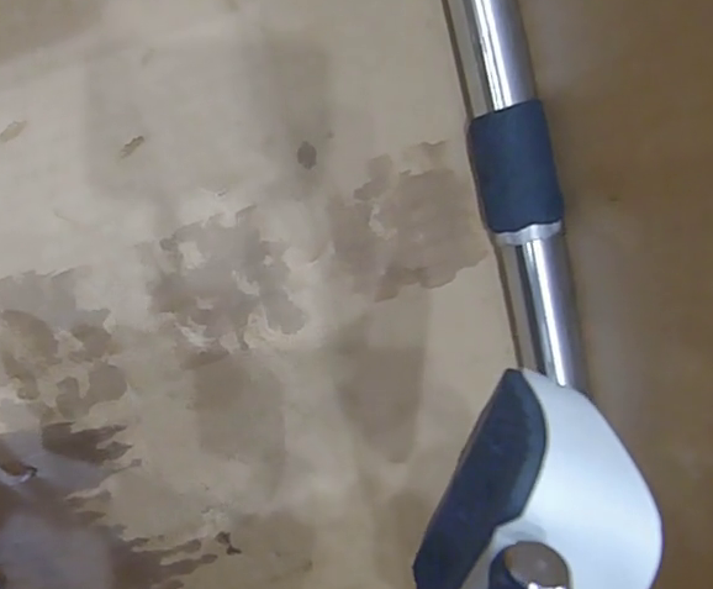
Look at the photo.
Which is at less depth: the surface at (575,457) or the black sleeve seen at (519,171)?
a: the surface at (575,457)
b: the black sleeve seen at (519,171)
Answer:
a
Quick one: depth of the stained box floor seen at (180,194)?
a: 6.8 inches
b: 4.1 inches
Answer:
a
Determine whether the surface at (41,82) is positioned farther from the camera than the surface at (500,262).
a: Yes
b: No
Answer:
b
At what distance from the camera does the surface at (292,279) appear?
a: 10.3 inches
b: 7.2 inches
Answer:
b
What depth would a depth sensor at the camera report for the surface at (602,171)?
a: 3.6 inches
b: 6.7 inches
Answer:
b
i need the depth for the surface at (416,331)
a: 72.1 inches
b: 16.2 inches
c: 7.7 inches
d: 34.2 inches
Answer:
c
